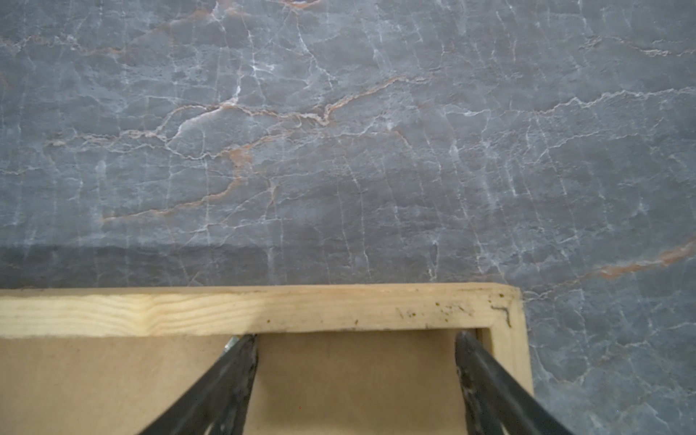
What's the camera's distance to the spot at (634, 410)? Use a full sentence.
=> The spot at (634, 410) has a depth from the camera of 4 in.
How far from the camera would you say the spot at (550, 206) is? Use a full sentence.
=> In this image, the depth of the spot at (550, 206) is roughly 5 in.
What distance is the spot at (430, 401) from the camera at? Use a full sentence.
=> From where the picture was taken, the spot at (430, 401) is about 4 in away.
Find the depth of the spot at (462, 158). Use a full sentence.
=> Judging by eye, the spot at (462, 158) is 5 in from the camera.
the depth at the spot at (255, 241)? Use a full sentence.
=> The range from the camera to the spot at (255, 241) is 5 in.
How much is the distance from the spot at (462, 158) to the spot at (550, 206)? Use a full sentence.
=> In the real scene, the spot at (462, 158) and the spot at (550, 206) are separated by 2 in, point to point.
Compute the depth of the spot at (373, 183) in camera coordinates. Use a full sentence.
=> The distance between the lens and the spot at (373, 183) is 5 in.
